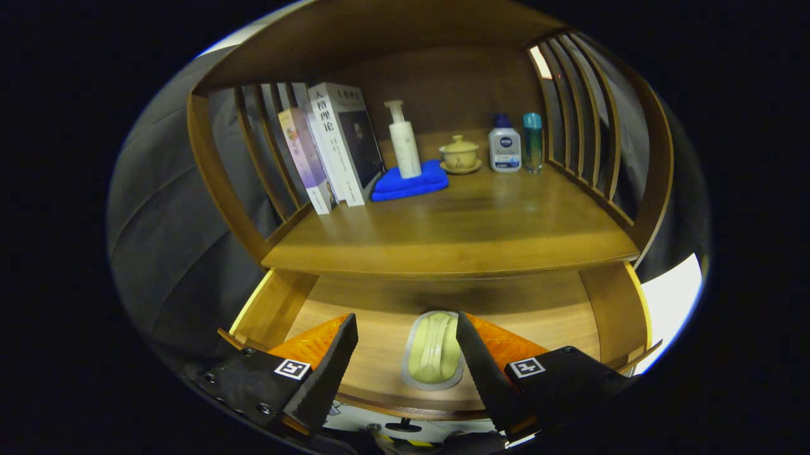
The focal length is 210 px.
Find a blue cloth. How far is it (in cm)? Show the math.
Position in the image: (395, 187)
Endpoints: (375, 187), (446, 173)
Size in pixels = sqrt((446 - 375)**2 + (187 - 173)**2) = 72 px
Actual size ~ 13.0 cm
Distance from the camera = focal length * actual size / size in pixels = 210 * 13.0 / 72 = 37.9 cm
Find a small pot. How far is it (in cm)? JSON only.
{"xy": [459, 152], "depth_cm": 34.9}
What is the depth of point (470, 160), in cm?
36.0
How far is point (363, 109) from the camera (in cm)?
35.2
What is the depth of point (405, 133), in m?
0.333
